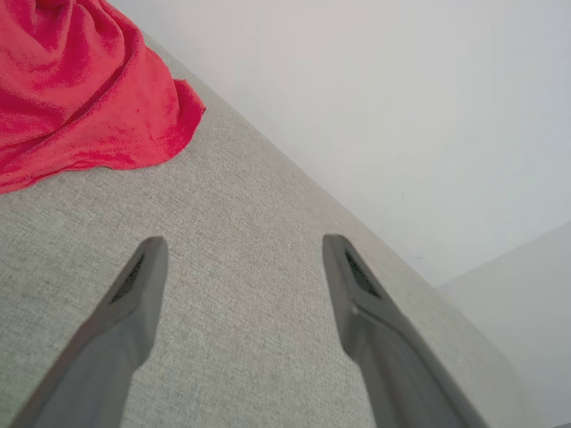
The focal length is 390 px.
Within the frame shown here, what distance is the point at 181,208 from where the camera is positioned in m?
0.220

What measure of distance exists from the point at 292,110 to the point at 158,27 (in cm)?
22.2

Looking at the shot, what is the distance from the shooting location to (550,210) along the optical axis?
0.749 metres

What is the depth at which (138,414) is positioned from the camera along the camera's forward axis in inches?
5.97

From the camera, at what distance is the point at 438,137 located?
0.627m

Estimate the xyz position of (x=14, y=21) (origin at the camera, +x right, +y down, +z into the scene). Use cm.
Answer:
(-11.8, -8.4, 15.2)

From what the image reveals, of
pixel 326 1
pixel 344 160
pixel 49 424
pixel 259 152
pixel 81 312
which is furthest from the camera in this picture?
pixel 344 160

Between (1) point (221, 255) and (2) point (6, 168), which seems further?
(1) point (221, 255)

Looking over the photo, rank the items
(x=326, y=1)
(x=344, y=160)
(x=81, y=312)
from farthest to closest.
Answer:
(x=344, y=160)
(x=326, y=1)
(x=81, y=312)

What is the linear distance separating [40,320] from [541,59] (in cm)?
65.1

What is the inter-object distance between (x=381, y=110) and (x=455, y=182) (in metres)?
0.209

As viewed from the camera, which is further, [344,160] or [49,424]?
[344,160]

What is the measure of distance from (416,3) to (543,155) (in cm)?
35.6

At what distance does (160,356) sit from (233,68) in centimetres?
45.0

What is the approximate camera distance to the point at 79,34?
19.6cm

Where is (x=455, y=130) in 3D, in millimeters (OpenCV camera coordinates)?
(262, -130, 620)

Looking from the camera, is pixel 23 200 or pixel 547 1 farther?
pixel 547 1

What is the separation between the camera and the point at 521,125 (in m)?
0.619

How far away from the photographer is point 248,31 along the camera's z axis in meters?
0.493

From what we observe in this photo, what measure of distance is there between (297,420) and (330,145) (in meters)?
0.486

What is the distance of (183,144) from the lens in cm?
24.2

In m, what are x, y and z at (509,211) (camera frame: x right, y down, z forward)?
(0.409, -0.007, 0.750)

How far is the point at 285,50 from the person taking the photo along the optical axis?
1.689ft
